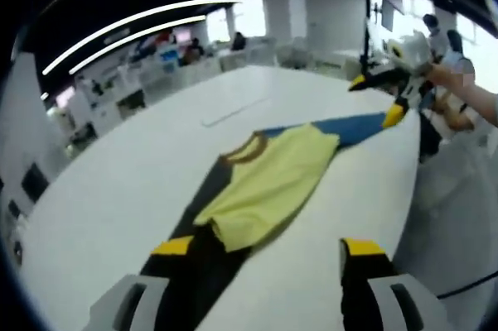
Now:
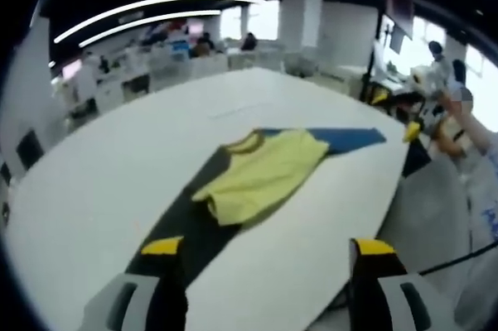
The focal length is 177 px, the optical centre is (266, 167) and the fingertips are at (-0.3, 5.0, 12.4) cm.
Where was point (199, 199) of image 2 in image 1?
[201, 222]
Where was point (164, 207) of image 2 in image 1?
[166, 234]
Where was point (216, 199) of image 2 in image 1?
[220, 221]
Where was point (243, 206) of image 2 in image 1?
[250, 225]
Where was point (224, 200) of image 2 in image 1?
[229, 221]
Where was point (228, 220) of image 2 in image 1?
[235, 244]
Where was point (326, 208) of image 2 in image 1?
[344, 213]
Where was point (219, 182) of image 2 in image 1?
[221, 200]
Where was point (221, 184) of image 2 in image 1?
[224, 202]
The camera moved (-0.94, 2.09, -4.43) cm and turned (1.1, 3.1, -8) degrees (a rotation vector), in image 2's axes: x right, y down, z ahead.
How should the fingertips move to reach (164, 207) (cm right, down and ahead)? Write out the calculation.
In image 1: (166, 234)
Lens distortion: too large to triangulate
Estimated depth ≈ 29.4 cm
Right of the camera ≈ -19.8 cm
Down from the camera ≈ 7.8 cm
From the fingertips = (right, down, depth) - fingertips = (-19.8, 7.8, 29.4) - (-0.3, 5.0, 12.4) = (-19.5, 2.8, 17.0) cm
Would the fingertips close on that exact spot? no
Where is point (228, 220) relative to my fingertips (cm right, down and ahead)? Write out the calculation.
In image 1: (235, 244)
Lens distortion: too large to triangulate
Estimated depth ≈ 25.9 cm
Right of the camera ≈ -5.9 cm
Down from the camera ≈ 8.2 cm
From the fingertips = (right, down, depth) - fingertips = (-5.9, 8.2, 25.9) - (-0.3, 5.0, 12.4) = (-5.6, 3.2, 13.5) cm
Would the fingertips close on that exact spot? no
